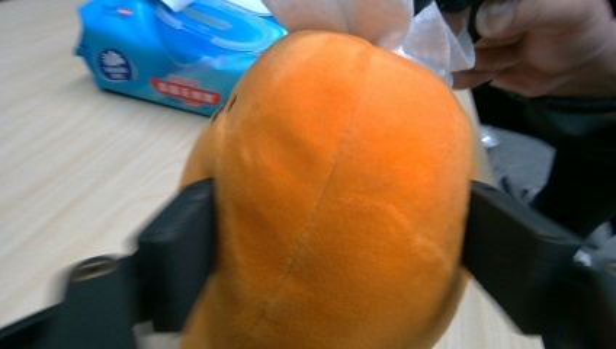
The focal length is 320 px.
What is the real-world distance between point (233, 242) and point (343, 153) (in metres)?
0.035

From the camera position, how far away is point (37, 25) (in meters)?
0.356

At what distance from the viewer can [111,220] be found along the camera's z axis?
187 mm

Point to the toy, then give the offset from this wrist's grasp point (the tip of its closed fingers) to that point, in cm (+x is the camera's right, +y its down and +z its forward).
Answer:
(334,191), offset (-0.4, -0.3, -4.0)

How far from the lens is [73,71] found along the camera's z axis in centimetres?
29.7

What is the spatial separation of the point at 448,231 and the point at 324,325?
0.038 meters

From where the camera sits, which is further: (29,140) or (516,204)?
(29,140)

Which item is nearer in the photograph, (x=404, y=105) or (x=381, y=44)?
(x=404, y=105)

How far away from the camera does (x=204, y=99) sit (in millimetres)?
258

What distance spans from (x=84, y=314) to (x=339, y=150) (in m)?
0.056

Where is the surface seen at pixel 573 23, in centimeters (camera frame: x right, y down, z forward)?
(12.9, -7.3, 15.2)

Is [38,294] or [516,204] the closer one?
[516,204]

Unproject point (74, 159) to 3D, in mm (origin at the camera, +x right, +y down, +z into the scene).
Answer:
(-162, -10, 218)

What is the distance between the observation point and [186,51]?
0.785 feet

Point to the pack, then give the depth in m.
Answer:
[180, 60], 0.241 m

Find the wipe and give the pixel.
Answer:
(363,19)

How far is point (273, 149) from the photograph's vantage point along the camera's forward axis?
75 mm

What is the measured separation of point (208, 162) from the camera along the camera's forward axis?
87 millimetres

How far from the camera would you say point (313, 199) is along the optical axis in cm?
7.3

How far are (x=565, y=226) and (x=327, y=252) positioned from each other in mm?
440
